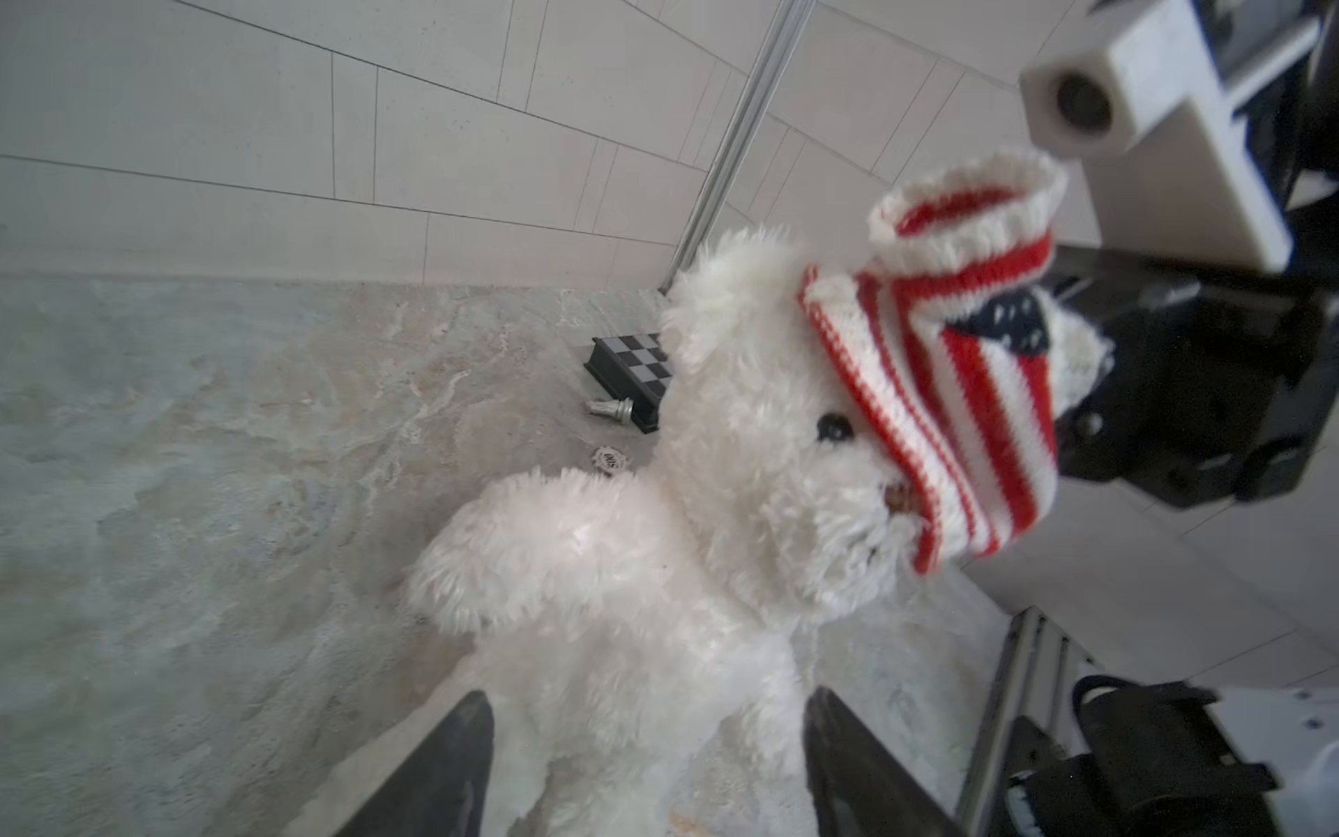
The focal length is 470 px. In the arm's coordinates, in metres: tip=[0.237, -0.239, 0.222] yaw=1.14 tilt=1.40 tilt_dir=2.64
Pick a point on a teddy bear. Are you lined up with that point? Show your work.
Teddy bear: pixel (867, 396)
Where the gripper would land if lowered vertically: below the picture
Offset right in the picture ≈ 0.053 m
Offset up in the picture ≈ 0.072 m
Picture right, in the arm's axes = (cos(yaw), sin(yaw)) = (cos(1.14), sin(1.14)) = (0.418, 0.909)
Picture up, in the arm's axes = (-sin(yaw), cos(yaw)) = (-0.909, 0.418)
Move = offset right × picture right + offset up × picture up = 0.053 × (0.418, 0.909) + 0.072 × (-0.909, 0.418) = (-0.043, 0.078) m
Goal = tip + move = (0.237, -0.239) + (-0.043, 0.078) = (0.194, -0.161) m
Length of the move = √((-0.043)² + 0.078²) = 0.089 m
Lined up (within 0.02 m)? 0.089 ≥ 0.02, so no
